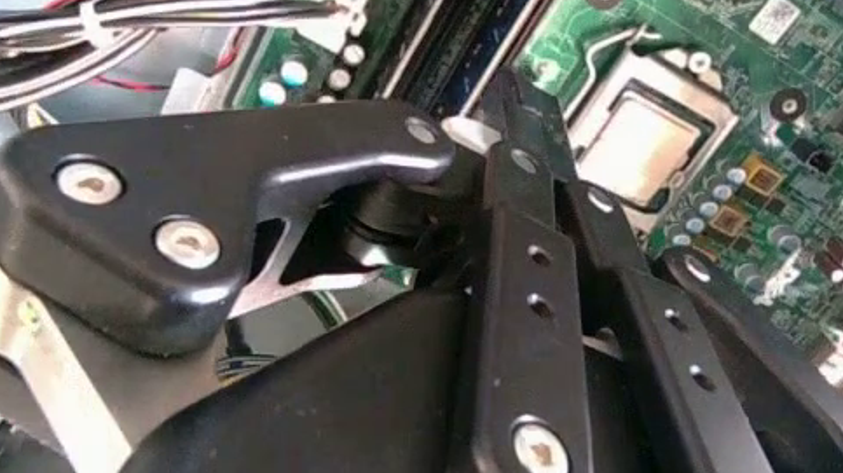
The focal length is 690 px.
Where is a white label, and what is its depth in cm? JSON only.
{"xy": [777, 16], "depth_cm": 21.3}
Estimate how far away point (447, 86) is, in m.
0.210
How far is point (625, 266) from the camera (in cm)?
11.3
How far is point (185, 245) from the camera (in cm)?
7.3
